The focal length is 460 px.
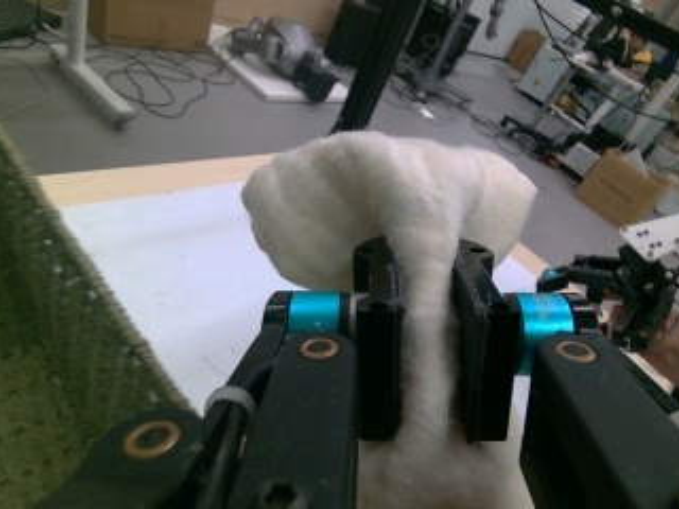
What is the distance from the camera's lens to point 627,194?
2.984 meters

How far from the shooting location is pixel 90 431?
283 mm

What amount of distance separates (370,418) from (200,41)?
9.084 feet

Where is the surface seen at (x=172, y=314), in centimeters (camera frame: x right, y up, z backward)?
(-13.3, -4.9, -38.0)

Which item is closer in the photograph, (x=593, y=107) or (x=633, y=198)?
(x=633, y=198)

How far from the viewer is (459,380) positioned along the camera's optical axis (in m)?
0.087

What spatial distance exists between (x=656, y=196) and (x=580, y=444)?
3506 mm

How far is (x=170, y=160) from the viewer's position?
1.680m

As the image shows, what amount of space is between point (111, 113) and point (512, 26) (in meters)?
4.328

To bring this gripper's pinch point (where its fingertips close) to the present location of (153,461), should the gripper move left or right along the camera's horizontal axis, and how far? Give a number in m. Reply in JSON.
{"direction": "left", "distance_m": 0.039}

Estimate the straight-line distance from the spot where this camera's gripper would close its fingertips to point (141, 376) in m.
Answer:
0.153

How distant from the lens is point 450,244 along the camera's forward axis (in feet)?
0.325

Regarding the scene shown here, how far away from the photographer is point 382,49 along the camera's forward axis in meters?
1.484

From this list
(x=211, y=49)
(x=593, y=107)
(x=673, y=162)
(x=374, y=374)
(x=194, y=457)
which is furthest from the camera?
(x=593, y=107)

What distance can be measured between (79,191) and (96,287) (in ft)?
0.924

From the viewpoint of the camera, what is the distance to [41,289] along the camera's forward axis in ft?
0.936

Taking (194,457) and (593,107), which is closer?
(194,457)

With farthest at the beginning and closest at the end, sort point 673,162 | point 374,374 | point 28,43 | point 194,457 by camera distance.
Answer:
point 673,162, point 28,43, point 374,374, point 194,457

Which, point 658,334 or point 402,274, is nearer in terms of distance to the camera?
point 402,274

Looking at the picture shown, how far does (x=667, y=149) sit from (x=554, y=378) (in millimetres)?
4576

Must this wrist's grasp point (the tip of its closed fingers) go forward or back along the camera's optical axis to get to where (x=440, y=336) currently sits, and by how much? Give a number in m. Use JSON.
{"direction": "back", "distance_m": 0.023}

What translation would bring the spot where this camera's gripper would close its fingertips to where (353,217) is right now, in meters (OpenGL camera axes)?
(-0.015, 0.016, -0.015)

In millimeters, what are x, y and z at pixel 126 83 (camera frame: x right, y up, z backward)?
(-886, 716, -1978)

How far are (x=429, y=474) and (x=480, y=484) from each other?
0.010 m

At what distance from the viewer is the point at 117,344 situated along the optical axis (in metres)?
0.220

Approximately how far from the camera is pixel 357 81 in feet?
5.131

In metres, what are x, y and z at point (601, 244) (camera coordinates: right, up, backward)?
(1.591, 0.057, -2.664)
